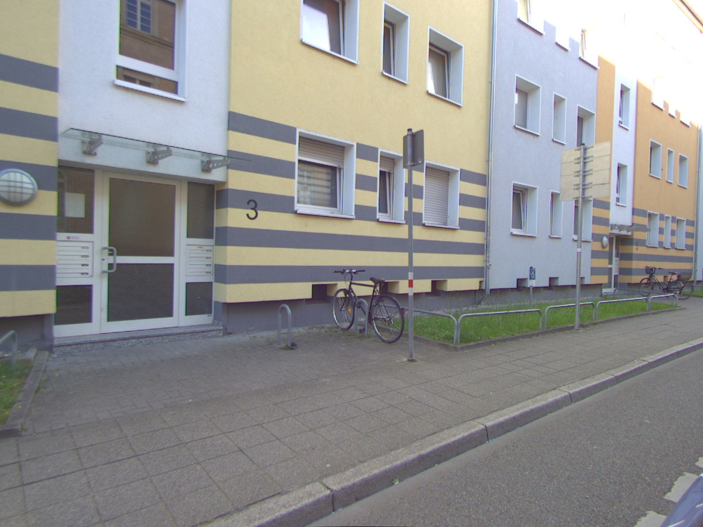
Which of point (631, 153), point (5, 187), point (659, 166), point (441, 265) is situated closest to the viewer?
point (5, 187)

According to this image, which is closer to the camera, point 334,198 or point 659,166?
point 334,198

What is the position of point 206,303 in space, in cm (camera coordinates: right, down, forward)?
(-225, 60, 687)

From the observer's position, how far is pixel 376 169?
27.6ft

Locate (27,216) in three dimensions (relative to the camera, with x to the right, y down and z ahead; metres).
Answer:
(-3.67, -0.51, 5.05)

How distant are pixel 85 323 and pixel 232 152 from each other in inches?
118

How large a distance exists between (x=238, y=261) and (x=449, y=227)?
519 cm

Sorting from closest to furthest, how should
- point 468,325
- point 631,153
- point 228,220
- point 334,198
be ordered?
1. point 228,220
2. point 468,325
3. point 334,198
4. point 631,153

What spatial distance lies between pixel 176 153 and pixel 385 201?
179 inches

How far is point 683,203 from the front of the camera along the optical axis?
19.2 m

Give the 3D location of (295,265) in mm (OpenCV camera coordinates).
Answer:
(-932, 21, 7349)

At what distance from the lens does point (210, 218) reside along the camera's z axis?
6.87 metres

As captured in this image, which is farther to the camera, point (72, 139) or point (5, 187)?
point (72, 139)

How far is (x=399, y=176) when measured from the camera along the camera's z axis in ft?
29.5

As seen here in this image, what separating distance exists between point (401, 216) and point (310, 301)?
2645 millimetres

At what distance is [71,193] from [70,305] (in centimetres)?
138

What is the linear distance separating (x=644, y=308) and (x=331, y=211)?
28.9 feet

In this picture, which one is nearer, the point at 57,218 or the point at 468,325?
the point at 57,218

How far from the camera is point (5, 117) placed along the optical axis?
16.0ft

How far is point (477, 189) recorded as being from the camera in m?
10.6

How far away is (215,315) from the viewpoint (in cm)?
691

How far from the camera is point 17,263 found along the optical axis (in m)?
5.02

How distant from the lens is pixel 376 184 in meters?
8.40
